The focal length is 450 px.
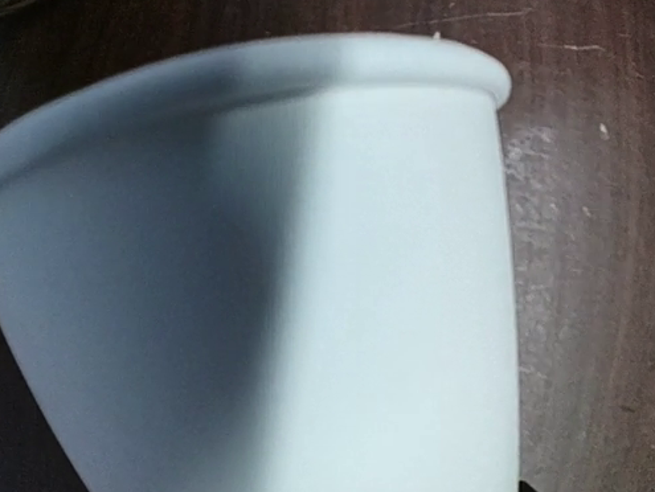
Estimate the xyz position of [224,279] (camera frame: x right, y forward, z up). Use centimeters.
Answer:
(-1.1, 4.5, -0.3)

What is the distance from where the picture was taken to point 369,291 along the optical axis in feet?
0.15

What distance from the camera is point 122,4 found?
0.13m

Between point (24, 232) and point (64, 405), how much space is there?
0.02 m

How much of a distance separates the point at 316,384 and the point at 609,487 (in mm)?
143

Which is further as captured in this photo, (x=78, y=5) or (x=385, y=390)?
(x=78, y=5)

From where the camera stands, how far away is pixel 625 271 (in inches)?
4.94

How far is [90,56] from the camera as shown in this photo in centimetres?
12.8

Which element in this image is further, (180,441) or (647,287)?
(647,287)

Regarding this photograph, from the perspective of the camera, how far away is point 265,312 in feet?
0.15

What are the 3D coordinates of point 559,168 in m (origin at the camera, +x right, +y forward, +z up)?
(0.073, 0.127, 0.026)

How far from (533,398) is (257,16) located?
14.8cm

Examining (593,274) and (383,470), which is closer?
(383,470)

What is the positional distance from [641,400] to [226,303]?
150 millimetres

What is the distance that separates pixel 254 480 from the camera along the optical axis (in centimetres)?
4.5

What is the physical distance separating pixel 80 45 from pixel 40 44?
0.062ft

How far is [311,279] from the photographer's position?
4.6cm

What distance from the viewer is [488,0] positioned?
131mm

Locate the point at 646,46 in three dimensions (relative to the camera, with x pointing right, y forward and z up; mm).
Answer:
(123, 132, 81)

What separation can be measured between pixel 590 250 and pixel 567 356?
3.5cm

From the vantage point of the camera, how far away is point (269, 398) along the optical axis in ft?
0.15
